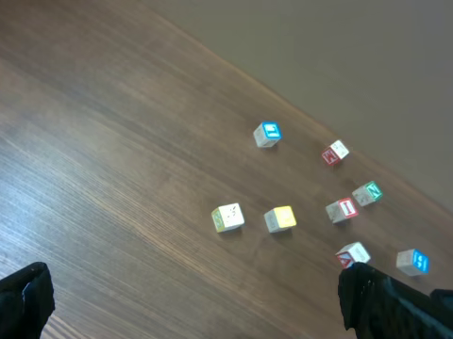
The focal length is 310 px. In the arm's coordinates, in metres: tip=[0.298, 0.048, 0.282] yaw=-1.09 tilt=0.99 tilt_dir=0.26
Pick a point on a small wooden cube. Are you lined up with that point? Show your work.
Small wooden cube: at (280, 220)
Spot straight below the gripper: (117, 317)
Error right in the picture ≈ 0.203 m
Error up in the picture ≈ 0.128 m
Picture right, in the arm's axes = (cos(yaw), sin(yaw)) = (cos(-1.09), sin(-1.09)) = (0.462, -0.887)
Picture up, in the arm's axes = (-sin(yaw), cos(yaw)) = (0.887, 0.462)
Move = error right · picture right + error up · picture up = 0.203 · (0.462, -0.887) + 0.128 · (0.887, 0.462) = (0.207, -0.121) m
Goal = tip + move = (0.298, 0.048) + (0.207, -0.121) = (0.505, -0.073) m
Distance to move = √(0.207² + (-0.121)²) = 0.240 m
Lined up (within 0.02 m)? 0.240 ≥ 0.02, so no
